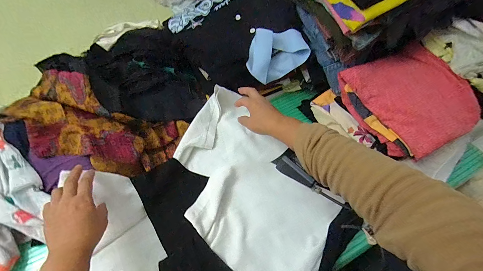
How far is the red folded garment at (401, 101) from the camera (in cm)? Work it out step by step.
Edge pixels: (360, 126), (455, 73)
Actual size ≈ 24.9 cm
Apparent size = √((455 - 360)² + (126 - 73)²) = 109 px
Focal length ≈ 230 px
Depth = focal length × actual size / apparent size = 230 × 24.9 / 109 = 52.5 cm
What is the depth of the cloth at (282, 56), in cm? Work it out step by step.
Edge pixels: (248, 53), (310, 53)
Actual size ≈ 15.2 cm
Apparent size = 310 - 248 = 62 px
Depth = focal length × actual size / apparent size = 230 × 15.2 / 62 = 56.4 cm
